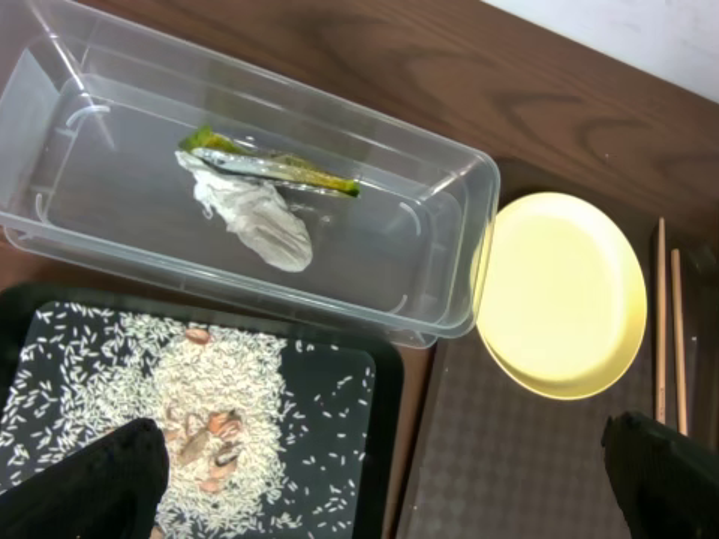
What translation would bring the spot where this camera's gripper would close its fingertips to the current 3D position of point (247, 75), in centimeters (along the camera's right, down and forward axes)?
(-7.6, -16.2, 22.8)

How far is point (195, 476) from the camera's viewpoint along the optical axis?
344 mm

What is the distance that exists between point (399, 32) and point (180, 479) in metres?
0.419

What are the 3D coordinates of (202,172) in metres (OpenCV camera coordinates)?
(-0.111, -0.069, 0.351)

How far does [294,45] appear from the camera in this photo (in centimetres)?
42.6

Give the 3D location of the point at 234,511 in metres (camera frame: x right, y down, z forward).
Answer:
(-0.089, 0.172, 0.349)

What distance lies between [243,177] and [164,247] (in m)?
0.080

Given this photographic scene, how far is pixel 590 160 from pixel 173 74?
0.395 meters

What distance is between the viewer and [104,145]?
369mm

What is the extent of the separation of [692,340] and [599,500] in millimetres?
191

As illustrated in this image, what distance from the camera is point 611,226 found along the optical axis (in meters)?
0.453

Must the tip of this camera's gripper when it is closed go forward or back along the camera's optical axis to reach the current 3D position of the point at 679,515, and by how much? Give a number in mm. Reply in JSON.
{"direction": "back", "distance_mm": 27}

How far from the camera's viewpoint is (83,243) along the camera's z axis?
28.4cm

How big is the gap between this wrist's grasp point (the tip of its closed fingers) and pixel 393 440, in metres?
0.307

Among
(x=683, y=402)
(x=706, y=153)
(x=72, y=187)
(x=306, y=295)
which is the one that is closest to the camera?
(x=306, y=295)

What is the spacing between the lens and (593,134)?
0.494 meters

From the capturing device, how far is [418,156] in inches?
14.16

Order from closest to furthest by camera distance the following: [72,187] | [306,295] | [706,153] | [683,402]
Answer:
[306,295]
[72,187]
[683,402]
[706,153]

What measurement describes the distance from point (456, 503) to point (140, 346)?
0.274 m

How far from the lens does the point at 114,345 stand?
1.140 feet

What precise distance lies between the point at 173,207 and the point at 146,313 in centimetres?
8.1

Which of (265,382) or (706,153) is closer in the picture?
(265,382)

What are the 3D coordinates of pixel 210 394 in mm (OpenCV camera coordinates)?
(-107, 90, 355)

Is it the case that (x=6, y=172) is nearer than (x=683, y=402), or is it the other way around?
(x=6, y=172)

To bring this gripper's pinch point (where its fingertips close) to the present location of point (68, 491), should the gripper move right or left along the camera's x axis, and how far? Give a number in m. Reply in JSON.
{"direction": "left", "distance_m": 0.045}

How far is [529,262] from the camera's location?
44.3 centimetres

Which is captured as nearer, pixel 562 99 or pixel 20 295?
pixel 20 295
